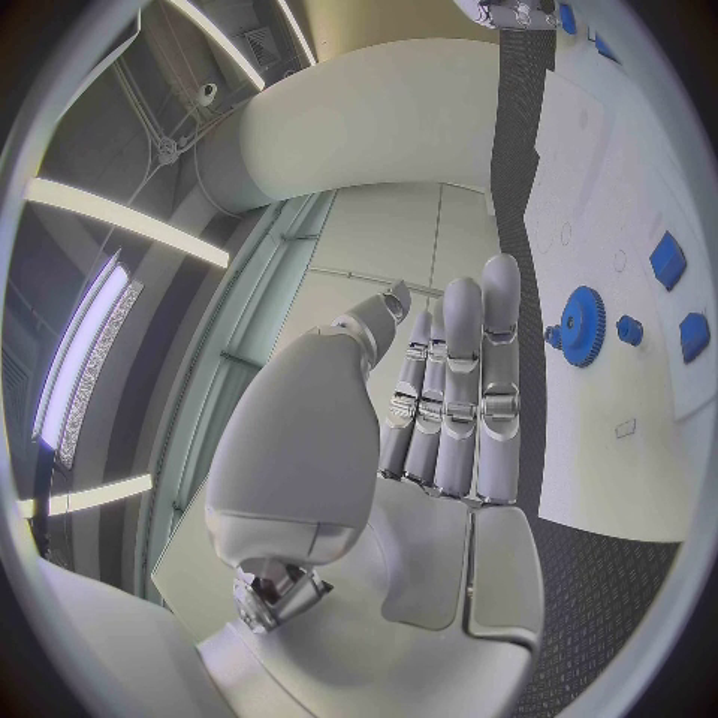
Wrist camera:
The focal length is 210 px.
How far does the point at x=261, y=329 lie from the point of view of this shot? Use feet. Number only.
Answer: 5.5
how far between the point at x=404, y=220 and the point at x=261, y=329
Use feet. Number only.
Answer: 4.6
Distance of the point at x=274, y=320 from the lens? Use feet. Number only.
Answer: 5.5
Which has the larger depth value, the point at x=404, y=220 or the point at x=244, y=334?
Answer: point at x=244, y=334
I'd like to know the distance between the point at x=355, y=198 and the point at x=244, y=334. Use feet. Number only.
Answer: 4.7
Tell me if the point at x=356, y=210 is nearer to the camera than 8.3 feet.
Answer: yes
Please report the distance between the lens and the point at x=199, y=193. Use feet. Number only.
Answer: 4.2
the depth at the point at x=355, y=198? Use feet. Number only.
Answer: 5.4
